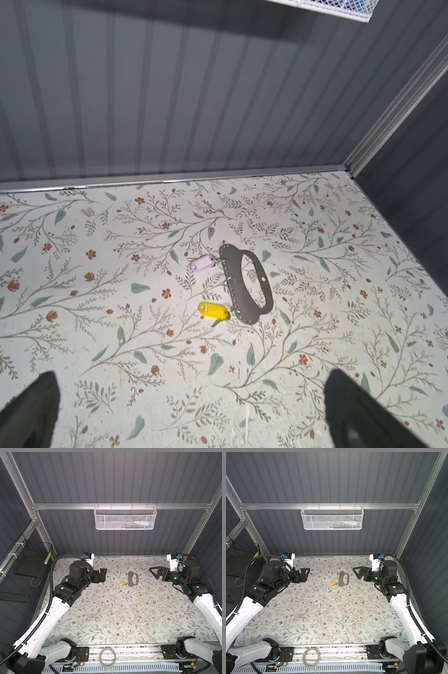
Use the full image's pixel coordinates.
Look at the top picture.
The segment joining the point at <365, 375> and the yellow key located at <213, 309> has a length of 27.1 centimeters.
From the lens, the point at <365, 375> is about 48.3 centimeters away.
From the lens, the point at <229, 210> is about 60.4 centimeters away.
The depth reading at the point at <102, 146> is 51.8 centimeters.
